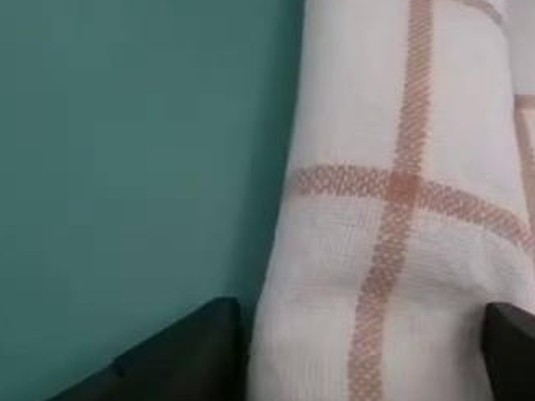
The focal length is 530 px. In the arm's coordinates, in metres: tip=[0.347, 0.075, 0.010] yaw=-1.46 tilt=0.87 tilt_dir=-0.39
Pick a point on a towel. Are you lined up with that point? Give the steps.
Towel: at (467, 232)
Spot straight below the gripper: (358, 324)
Error right in the picture ≈ 0.014 m
Error up in the picture ≈ 0.018 m
Picture right, in the arm's axes = (cos(yaw), sin(yaw)) = (cos(-1.46), sin(-1.46)) = (0.111, -0.994)
Picture up, in the arm's axes = (-sin(yaw), cos(yaw)) = (0.994, 0.111)
Move = error right × picture right + error up × picture up = 0.014 × (0.111, -0.994) + 0.018 × (0.994, 0.111) = (0.019, -0.012) m
Goal = tip + move = (0.347, 0.075) + (0.019, -0.012) = (0.366, 0.063) m
Distance to move = √(0.019² + (-0.012)²) = 0.022 m
Lined up (within 0.02 m)? 0.022 ≥ 0.02, so no
